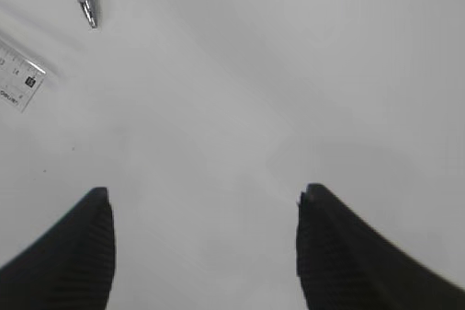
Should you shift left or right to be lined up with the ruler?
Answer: left
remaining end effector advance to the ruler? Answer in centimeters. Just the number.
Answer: 15.0
